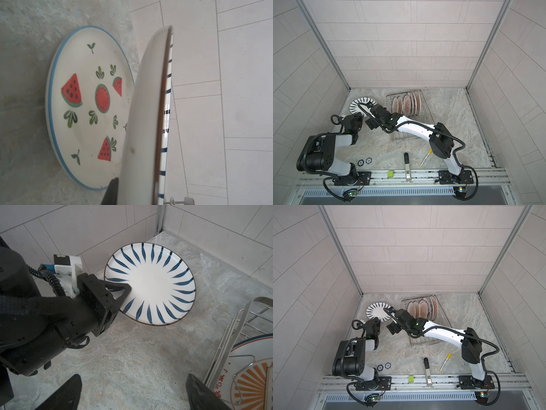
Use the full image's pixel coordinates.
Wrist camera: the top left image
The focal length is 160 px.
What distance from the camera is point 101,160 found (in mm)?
216

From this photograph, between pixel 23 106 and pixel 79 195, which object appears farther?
pixel 79 195

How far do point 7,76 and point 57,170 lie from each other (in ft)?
0.319

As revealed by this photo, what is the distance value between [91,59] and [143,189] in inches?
7.39

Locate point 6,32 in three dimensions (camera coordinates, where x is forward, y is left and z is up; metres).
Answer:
(0.124, 0.110, 0.055)

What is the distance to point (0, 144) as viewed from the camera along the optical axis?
115 mm

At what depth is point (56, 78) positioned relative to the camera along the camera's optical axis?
0.481 feet

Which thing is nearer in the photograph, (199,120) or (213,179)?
(199,120)

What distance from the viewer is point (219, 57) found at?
40.5cm

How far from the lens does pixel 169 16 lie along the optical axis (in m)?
0.404

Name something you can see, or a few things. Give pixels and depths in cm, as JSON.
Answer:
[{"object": "watermelon plate", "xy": [88, 105], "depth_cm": 19.9}]

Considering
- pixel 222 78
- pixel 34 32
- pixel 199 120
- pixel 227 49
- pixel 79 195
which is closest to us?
pixel 34 32

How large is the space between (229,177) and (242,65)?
322mm

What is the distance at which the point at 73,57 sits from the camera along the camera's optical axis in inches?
6.95

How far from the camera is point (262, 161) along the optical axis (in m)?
0.465

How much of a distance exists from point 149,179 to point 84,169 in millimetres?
156

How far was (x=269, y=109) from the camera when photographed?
0.414 meters

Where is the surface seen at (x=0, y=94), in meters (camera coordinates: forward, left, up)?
(0.117, 0.108, 0.006)
